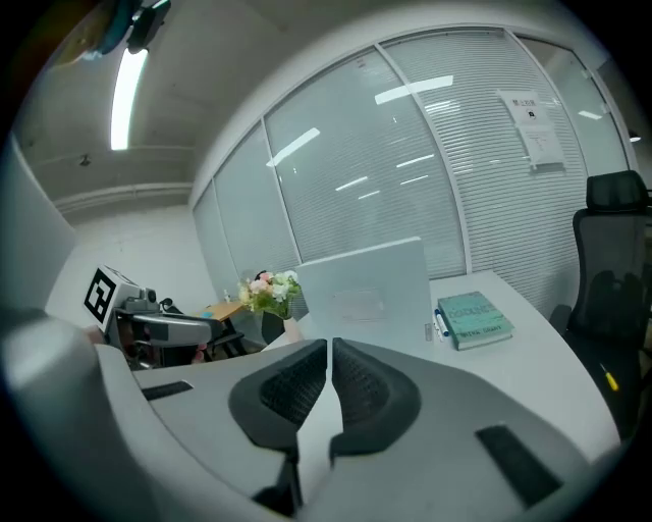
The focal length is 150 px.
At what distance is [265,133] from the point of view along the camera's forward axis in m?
1.168

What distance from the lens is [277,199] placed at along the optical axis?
1.291 metres

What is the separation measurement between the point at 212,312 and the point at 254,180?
1600 millimetres

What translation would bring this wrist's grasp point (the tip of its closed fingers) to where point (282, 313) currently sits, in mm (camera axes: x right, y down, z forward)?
(-167, 152, 468)

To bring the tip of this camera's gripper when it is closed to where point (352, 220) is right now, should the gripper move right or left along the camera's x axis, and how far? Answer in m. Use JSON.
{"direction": "right", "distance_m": 0.183}

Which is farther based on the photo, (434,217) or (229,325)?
(229,325)

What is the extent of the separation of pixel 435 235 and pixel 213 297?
355.5 centimetres

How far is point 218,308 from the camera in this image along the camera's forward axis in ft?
5.642

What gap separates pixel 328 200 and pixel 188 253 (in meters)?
3.053

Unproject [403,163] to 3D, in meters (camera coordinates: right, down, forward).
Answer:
(0.459, -0.582, 0.776)

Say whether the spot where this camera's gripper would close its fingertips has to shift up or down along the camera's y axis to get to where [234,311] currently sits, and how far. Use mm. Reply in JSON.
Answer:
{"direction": "down", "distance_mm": 494}

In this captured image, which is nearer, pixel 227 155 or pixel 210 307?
pixel 227 155

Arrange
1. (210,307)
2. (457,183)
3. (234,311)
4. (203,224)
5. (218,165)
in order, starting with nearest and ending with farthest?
(457,183) → (234,311) → (218,165) → (210,307) → (203,224)

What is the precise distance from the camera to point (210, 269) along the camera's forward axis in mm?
2517

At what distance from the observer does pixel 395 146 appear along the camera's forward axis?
766mm

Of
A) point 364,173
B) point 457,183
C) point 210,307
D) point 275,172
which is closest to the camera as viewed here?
point 457,183

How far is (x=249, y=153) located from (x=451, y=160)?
1.792 metres

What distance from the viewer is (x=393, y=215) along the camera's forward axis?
0.888m

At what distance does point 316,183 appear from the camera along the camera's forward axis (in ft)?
3.545

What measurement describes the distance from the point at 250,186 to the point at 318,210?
904 millimetres

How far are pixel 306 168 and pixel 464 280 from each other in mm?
1289

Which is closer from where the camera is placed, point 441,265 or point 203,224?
point 441,265

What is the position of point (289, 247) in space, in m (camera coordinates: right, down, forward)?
(-0.332, -0.123, 1.349)

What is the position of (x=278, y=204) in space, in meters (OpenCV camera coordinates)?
(-0.433, -0.507, 1.300)

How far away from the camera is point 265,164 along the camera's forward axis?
4.171ft

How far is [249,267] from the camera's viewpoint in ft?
5.796

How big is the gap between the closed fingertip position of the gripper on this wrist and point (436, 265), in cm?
98.3
